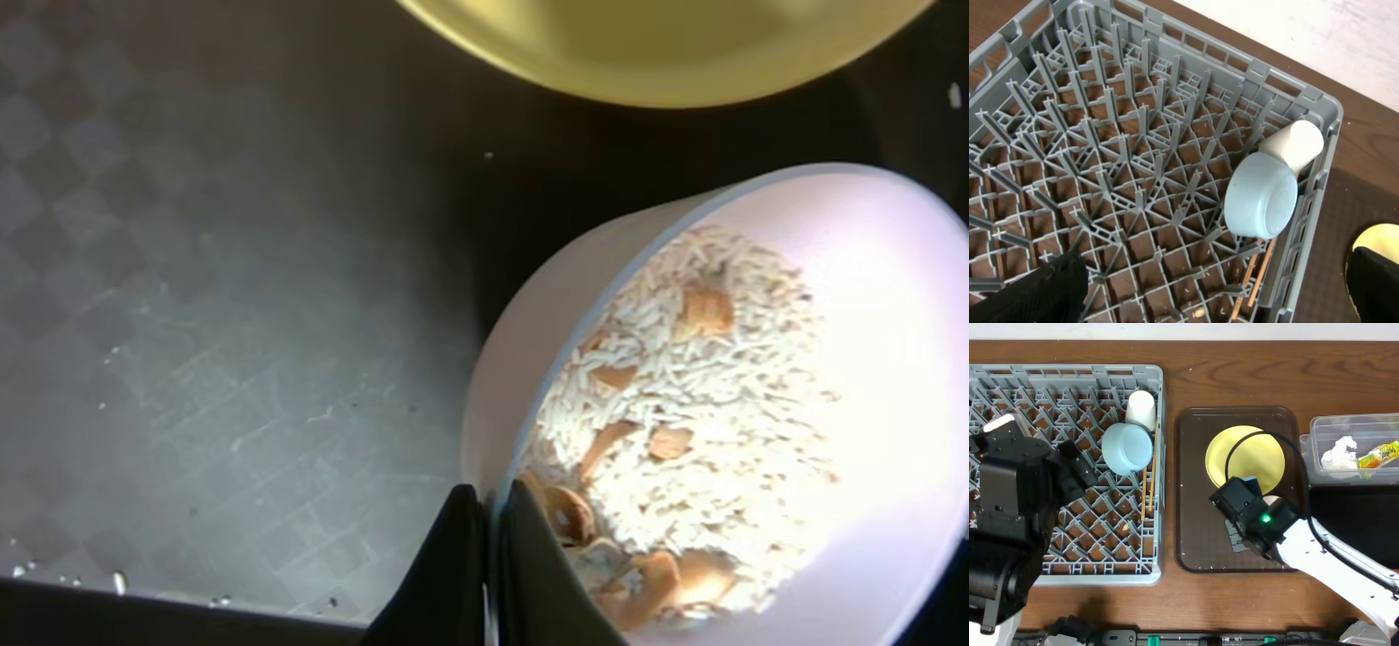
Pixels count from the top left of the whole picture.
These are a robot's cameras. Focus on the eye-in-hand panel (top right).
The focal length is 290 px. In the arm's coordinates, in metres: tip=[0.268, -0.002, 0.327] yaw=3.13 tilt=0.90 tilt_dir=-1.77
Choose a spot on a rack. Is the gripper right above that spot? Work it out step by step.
Rack: at (1104, 135)
Where the gripper would land: (1154, 285)
Offset right in the picture ≈ -0.097 m
Offset up in the picture ≈ 0.218 m
Picture right, in the arm's axes = (cos(yaw), sin(yaw)) = (cos(3.13), sin(3.13)) = (-1.000, 0.012)
Picture up, in the arm's axes = (-sin(yaw), cos(yaw)) = (-0.012, -1.000)
Move = offset right × picture right + offset up × picture up = -0.097 × (-1.000, 0.012) + 0.218 × (-0.012, -1.000) = (0.094, -0.219) m
Target = tip + move = (0.268, -0.002) + (0.094, -0.219) = (0.362, -0.221) m
Length of the move = √(0.094² + (-0.219)²) = 0.238 m
Lined up (within 0.02 m)? 0.238 ≥ 0.02, so no
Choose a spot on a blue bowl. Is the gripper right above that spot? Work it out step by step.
Blue bowl: at (1261, 194)
Where the gripper would land: (1154, 285)
Offset right in the picture ≈ 0.111 m
Offset up in the picture ≈ 0.100 m
Picture right, in the arm's axes = (cos(yaw), sin(yaw)) = (cos(3.13), sin(3.13)) = (-1.000, 0.012)
Picture up, in the arm's axes = (-sin(yaw), cos(yaw)) = (-0.012, -1.000)
Move = offset right × picture right + offset up × picture up = 0.111 × (-1.000, 0.012) + 0.100 × (-0.012, -1.000) = (-0.112, -0.099) m
Target = tip + move = (0.268, -0.002) + (-0.112, -0.099) = (0.156, -0.101) m
Length of the move = √((-0.112)² + (-0.099)²) = 0.149 m
Lined up (within 0.02 m)? 0.149 ≥ 0.02, so no
